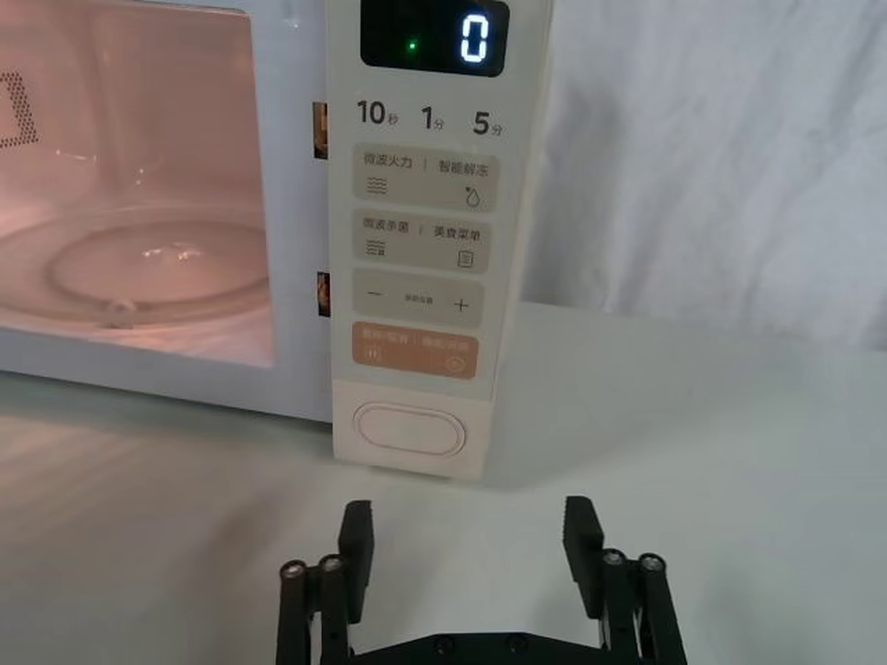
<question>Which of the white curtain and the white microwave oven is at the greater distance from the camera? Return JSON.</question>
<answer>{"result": "white curtain"}</answer>
